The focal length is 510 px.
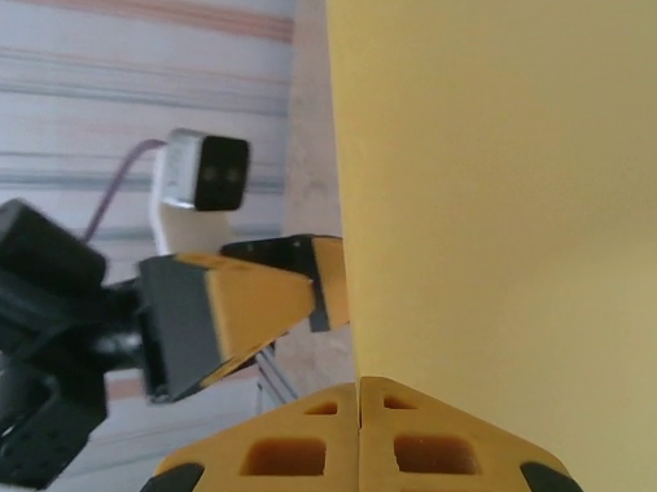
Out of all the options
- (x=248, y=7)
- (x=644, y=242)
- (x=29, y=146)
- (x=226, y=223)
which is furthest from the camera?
(x=248, y=7)

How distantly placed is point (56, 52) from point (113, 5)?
3.43 inches

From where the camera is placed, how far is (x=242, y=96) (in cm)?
70.4

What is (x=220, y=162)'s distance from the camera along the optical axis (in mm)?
277

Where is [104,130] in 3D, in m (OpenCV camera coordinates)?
(-0.281, -0.147, 0.651)

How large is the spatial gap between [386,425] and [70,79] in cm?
67.2

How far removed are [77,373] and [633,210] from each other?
1.064ft

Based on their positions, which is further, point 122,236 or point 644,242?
point 122,236

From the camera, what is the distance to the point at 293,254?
1.048ft

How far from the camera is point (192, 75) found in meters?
0.672

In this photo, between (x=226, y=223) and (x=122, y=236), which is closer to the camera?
(x=226, y=223)

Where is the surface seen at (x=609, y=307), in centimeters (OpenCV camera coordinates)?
(14.5, 3.2, 25.6)

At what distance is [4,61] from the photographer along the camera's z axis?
1.938ft

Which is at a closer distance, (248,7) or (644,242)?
(644,242)

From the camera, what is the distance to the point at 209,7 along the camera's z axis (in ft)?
2.151

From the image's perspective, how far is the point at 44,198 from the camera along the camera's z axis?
64.6 cm

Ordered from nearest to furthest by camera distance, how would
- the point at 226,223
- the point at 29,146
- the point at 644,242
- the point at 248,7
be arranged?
1. the point at 644,242
2. the point at 226,223
3. the point at 29,146
4. the point at 248,7

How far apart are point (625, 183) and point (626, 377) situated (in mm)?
99

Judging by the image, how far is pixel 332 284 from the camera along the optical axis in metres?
0.312

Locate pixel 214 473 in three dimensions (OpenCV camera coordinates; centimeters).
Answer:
(-1.4, 2.7, 6.4)

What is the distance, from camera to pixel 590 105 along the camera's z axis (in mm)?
260

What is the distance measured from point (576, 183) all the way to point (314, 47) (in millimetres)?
426

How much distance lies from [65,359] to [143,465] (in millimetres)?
572
